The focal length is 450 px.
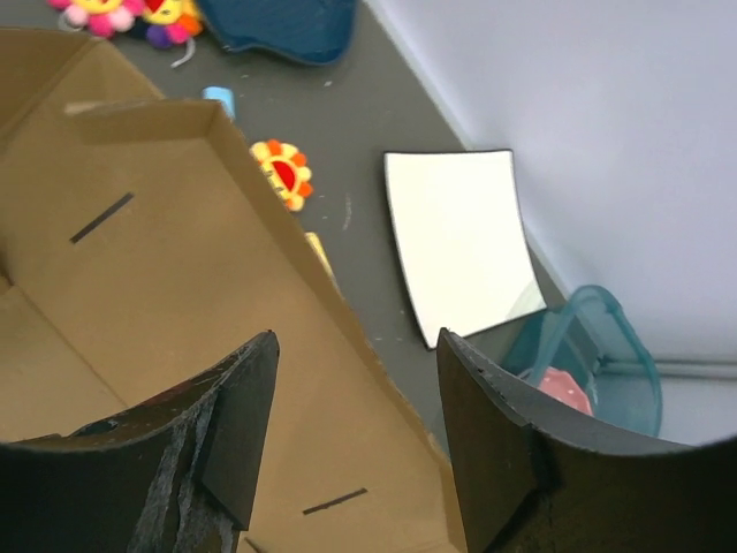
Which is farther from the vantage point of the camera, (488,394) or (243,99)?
(243,99)

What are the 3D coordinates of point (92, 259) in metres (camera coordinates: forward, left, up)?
(0.284, 0.175, 0.013)

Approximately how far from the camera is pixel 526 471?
0.234 ft

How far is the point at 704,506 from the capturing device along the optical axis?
0.039 m

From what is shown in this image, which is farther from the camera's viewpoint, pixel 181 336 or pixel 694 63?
pixel 694 63

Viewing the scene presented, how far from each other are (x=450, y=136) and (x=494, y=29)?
0.412 ft

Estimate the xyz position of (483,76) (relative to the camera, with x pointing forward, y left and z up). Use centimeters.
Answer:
(53.0, -13.5, 24.1)

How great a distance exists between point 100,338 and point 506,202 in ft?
1.547

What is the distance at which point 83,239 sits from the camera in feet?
0.912

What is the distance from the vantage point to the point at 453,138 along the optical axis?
1.850 feet

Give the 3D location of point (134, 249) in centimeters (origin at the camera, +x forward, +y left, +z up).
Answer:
(27.8, 14.5, 1.9)

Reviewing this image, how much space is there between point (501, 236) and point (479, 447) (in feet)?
1.630

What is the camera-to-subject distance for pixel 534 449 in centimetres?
6.8

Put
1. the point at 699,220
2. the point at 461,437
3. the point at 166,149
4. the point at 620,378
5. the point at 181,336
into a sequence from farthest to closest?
the point at 620,378
the point at 699,220
the point at 181,336
the point at 166,149
the point at 461,437

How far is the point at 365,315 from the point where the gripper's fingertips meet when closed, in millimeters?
309

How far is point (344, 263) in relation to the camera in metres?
0.451

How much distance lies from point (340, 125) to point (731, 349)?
1.919ft

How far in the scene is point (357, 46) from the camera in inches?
19.44

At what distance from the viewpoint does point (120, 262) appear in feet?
0.929

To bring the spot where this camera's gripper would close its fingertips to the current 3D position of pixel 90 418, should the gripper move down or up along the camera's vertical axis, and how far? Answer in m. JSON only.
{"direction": "down", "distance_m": 0.078}

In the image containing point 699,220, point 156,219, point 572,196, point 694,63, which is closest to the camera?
point 156,219

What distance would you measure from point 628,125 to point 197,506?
54.3 centimetres

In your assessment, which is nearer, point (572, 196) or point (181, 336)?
point (181, 336)

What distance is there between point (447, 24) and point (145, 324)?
0.453m

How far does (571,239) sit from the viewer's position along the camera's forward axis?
2.036 ft

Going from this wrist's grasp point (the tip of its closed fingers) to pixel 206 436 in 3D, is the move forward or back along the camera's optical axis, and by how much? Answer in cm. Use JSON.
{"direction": "back", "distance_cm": 6.6}

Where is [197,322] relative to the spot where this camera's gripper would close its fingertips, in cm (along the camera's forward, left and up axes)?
(13.8, 10.5, -0.6)
